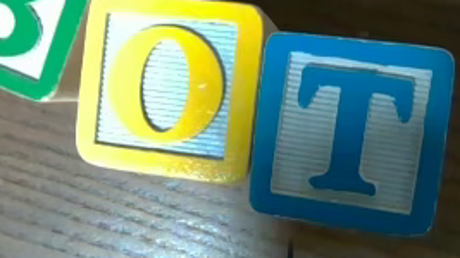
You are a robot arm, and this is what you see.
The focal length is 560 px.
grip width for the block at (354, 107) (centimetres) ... 2.9
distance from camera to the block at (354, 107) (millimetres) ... 89
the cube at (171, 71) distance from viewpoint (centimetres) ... 9.3
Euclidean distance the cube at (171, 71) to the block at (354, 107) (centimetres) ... 3.0
